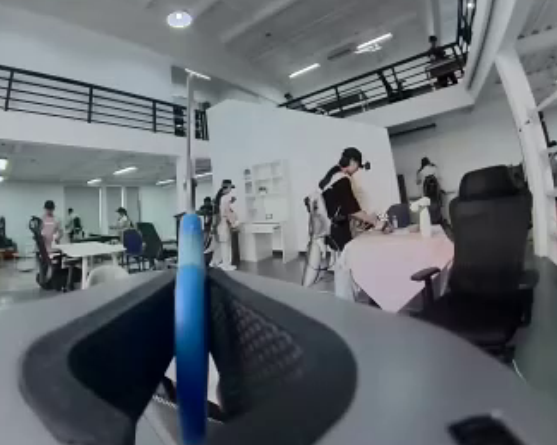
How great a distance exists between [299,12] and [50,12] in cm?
557.5

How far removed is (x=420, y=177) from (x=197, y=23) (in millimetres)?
6133

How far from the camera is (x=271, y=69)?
7332 millimetres

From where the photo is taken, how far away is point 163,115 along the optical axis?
4.799 metres

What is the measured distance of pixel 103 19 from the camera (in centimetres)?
317.4

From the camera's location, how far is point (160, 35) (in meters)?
4.295

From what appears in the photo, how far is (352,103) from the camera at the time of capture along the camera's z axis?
18.064 ft

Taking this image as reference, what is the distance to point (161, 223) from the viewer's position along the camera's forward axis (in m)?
8.007

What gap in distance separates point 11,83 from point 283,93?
800.7cm

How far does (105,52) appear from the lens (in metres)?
3.402

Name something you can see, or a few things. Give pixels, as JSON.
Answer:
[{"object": "scissors", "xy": [192, 298]}]

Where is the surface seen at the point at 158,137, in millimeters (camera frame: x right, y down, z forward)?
(-2333, -1616, 4496)

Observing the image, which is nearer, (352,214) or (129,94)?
(352,214)

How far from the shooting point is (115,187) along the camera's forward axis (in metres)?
6.410

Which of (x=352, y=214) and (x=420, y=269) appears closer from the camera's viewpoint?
(x=420, y=269)

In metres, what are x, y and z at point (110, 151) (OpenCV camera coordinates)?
(-2.932, -1.143, 3.769)

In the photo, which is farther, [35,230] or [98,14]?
[98,14]

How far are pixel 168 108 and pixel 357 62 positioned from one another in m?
5.776
